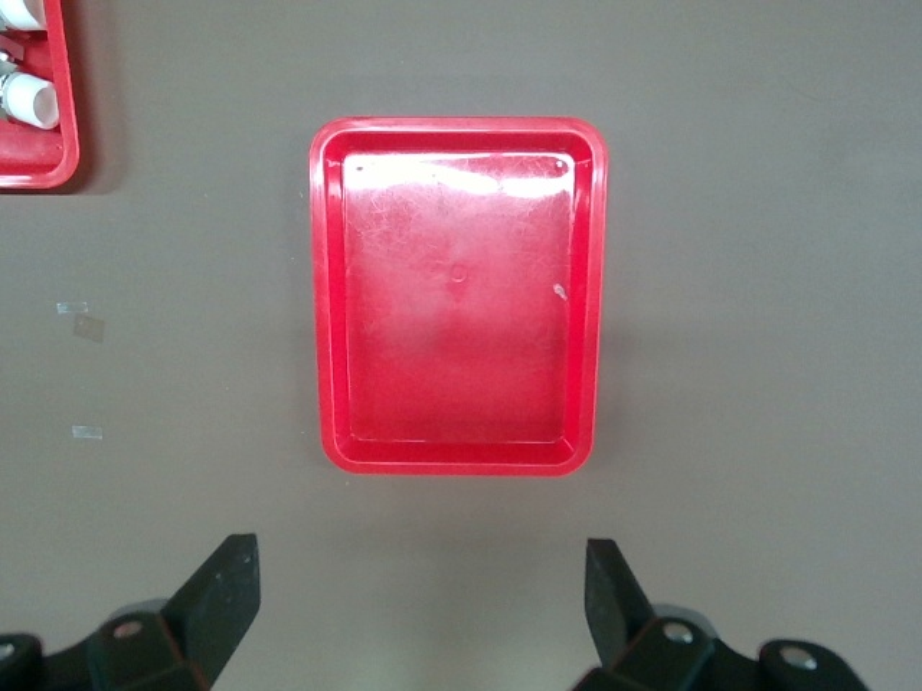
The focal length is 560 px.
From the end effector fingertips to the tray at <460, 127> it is 41 centimeters.
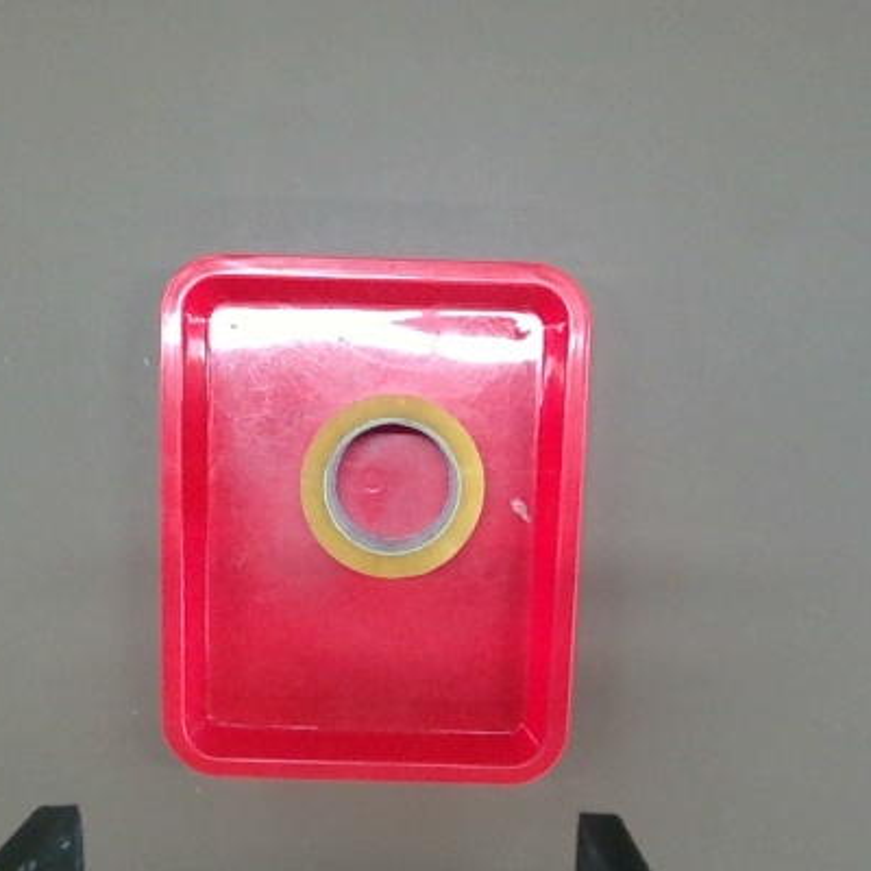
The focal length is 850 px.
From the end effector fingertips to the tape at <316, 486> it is 35 centimeters.
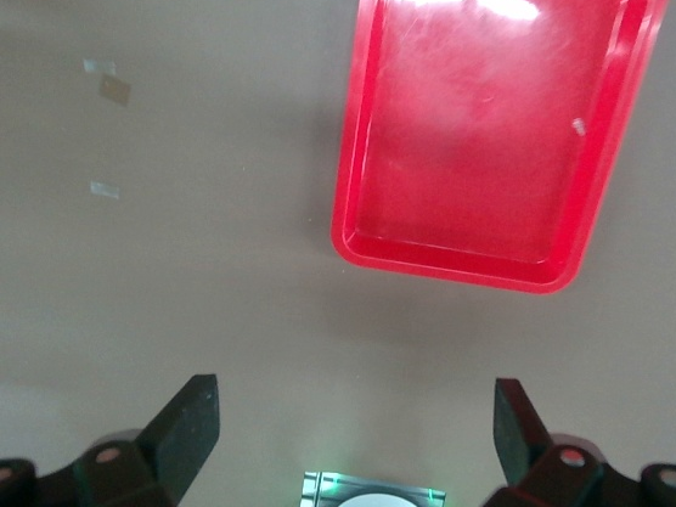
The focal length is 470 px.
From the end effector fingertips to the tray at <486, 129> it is 36 centimeters.
